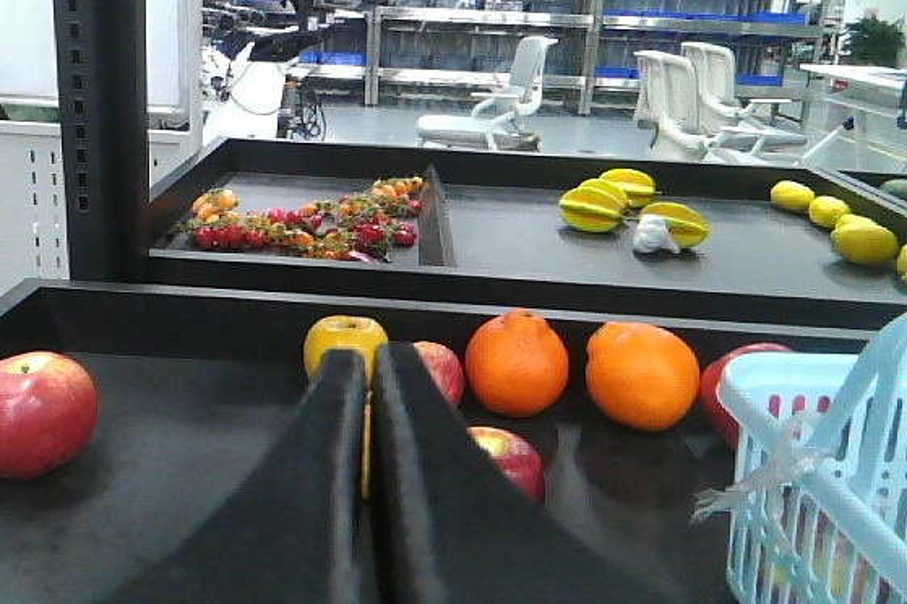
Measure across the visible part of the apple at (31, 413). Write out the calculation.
Physical size ≈ 9.0 cm
Endpoints: (12, 356), (50, 470)
Apparent size = sqrt((50 - 12)^2 + (470 - 356)^2) = 120 px
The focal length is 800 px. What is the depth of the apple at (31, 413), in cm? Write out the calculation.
Distance from the camera = focal length * physical size / apparent size = 800 * 9.0 / 120 = 60.0 cm
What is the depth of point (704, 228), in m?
1.217
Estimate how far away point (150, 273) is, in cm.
92.1
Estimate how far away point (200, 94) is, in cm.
151.8
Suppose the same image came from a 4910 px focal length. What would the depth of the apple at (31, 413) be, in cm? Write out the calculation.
Distance from the camera = focal length * physical size / apparent size = 4910 * 9.0 / 120 = 368.2 cm
